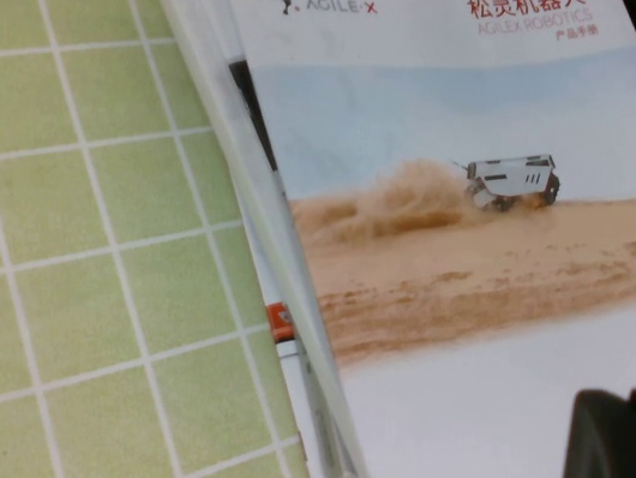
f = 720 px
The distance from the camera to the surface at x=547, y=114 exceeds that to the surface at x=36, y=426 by 86mm.
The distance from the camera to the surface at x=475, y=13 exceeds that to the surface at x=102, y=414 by 86mm.
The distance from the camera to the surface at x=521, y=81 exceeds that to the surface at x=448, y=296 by 61mm.
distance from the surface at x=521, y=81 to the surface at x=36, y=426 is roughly 262mm
